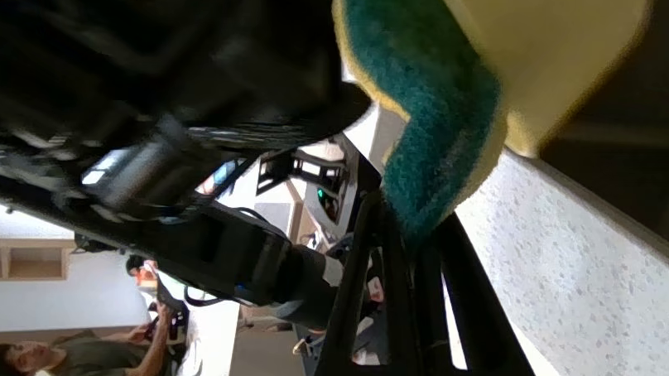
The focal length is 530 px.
the spot at pixel (122, 57) z-depth = 21.3 cm
depth gap the spot at pixel (562, 180) vs the spot at pixel (665, 347) = 7.9 cm
depth reading for the spot at pixel (530, 208) = 34.2 cm
the spot at pixel (530, 208) to the spot at pixel (91, 358) dist = 272.7 cm
closer to viewer the spot at pixel (323, 289) vs the spot at pixel (91, 358) = the spot at pixel (323, 289)
